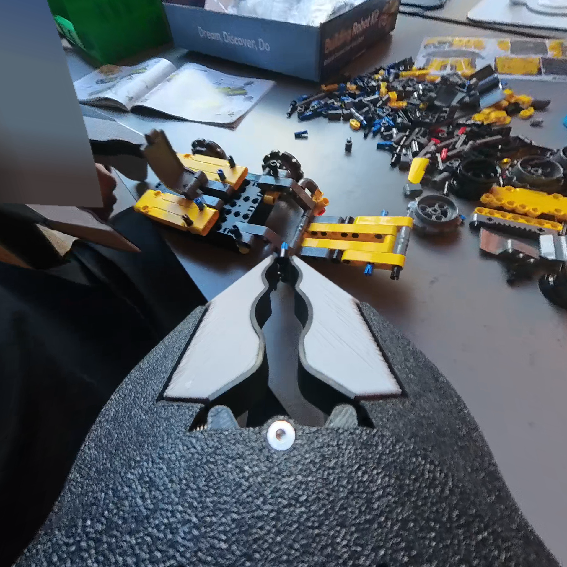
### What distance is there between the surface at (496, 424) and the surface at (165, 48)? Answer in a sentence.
They're about 730 mm apart.

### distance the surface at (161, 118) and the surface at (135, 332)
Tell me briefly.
About 296 mm, straight-line.

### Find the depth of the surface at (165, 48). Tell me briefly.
Close to 472 mm.

